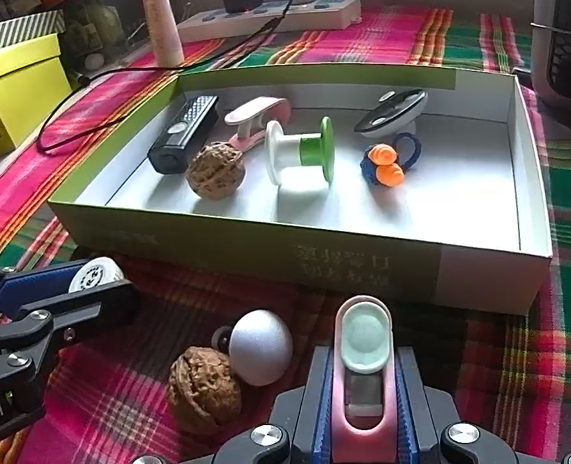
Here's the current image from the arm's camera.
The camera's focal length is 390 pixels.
[request] From point x=44, y=134, how far is the pink clip at x=363, y=374, in centimetres? Leave out the unit.
[reply] 43.9
[request] When you look at this picture and think about how far things are from the camera, which would you say is nearer, the pink clip at x=363, y=374 or point x=53, y=247?
[reply] pink clip at x=363, y=374
[request] What's the z-distance of point x=124, y=371 from the camera, in centimetres? Leave out the unit.
[reply] 15.1
[request] ok so point x=44, y=134 and point x=455, y=436, which one is further away from the camera in this shot
[reply] point x=44, y=134
[request] point x=402, y=404 vs point x=566, y=166, which is further away
[reply] point x=566, y=166
[request] how far is point x=402, y=404 from point x=566, y=166 in real life
I need it in centimetres. Leave out the unit.
[reply] 18.0
[request] Work out how far point x=438, y=166 is from the camera's viewpoint. I need it in centimetres. Leave out the unit.
[reply] 19.5
